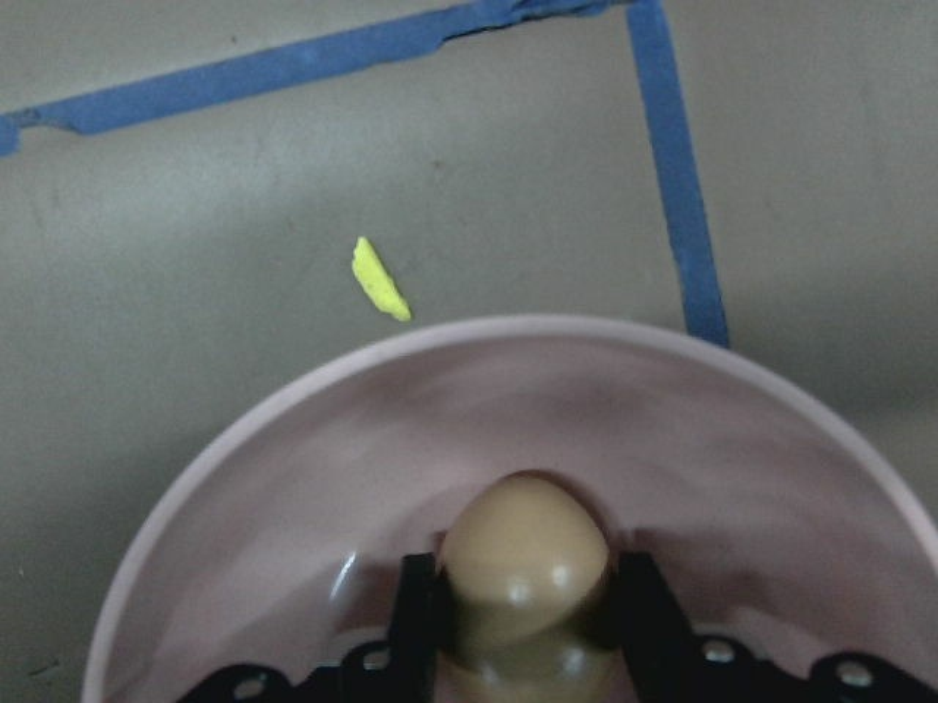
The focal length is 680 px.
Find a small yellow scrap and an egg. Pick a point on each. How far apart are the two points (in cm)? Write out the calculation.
Small yellow scrap: pixel (381, 281), depth ≈ 17.3 cm
Egg: pixel (525, 564), depth ≈ 14.3 cm
Difference in the image plane ≈ 7.2 cm
Depth difference = 17.3 − 14.3 = 3.0 cm
Distance = √(difference in the image plane² + depth difference²) = √(7.2² + 3.0²) = 7.8 cm
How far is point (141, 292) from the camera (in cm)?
17.4
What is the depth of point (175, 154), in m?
0.171
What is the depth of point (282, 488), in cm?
14.4
